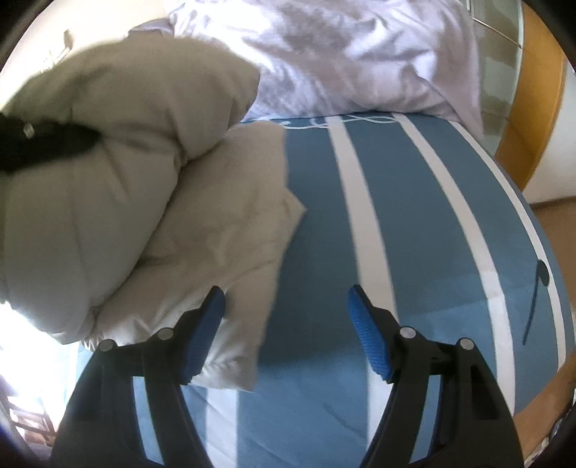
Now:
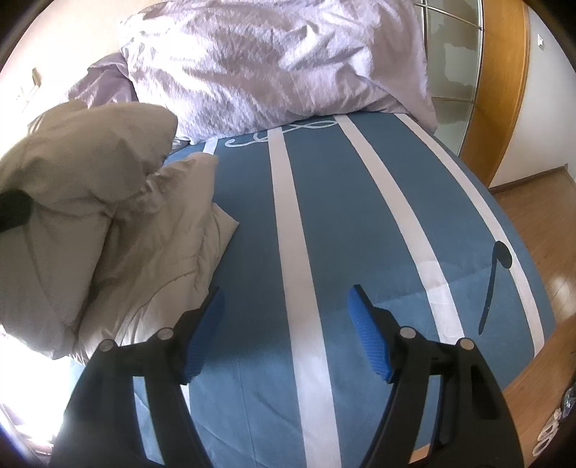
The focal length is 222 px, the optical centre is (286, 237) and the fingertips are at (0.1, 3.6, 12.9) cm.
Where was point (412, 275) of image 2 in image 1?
[476, 284]
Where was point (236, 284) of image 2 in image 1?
[306, 279]
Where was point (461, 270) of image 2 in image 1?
[513, 283]
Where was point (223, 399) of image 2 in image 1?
[284, 409]
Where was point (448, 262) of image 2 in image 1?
[504, 274]
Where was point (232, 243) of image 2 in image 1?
[299, 232]
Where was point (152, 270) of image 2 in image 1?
[221, 253]
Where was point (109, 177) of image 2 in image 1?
[195, 111]
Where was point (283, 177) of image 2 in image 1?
[350, 167]
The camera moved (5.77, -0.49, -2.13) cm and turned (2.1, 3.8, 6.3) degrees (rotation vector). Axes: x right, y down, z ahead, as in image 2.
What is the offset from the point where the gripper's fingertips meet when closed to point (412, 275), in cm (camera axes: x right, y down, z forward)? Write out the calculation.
In image 1: (476, 284)
Lens distortion: too large to triangulate
Depth by eye ~ 17.7 cm
Right of the camera ~ 11.5 cm
Down from the camera ~ 3.5 cm
Offset = (right, down, depth) - fingertips = (11.5, 3.5, 17.7) - (0.1, 3.6, 12.9) = (11.4, -0.1, 4.8) cm
Between the fingers? no
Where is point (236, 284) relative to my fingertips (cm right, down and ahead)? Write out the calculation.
In image 1: (306, 279)
Lens distortion: small
With the camera's turn undone = (306, 279) rotated by (-2.1, -3.8, -6.3) degrees = (296, 286)
Disparity in x = 296 - 236 = 60 px
Pixels from centre = 296 - 286 = 10 px
Depth = (focal length * move right - pixels from centre * move ahead) / disparity = (222 * 5.77 - 10 * (-2.13)) / 60 = (1280.94 - (-21.3)) / 60 = 1302.24 / 60 = 21.7 cm
Right of the camera ~ -5.1 cm
Down from the camera ~ 4.8 cm
Offset = (right, down, depth) - fingertips = (-5.1, 4.8, 21.7) - (0.1, 3.6, 12.9) = (-5.2, 1.2, 8.8) cm
Between the fingers? no
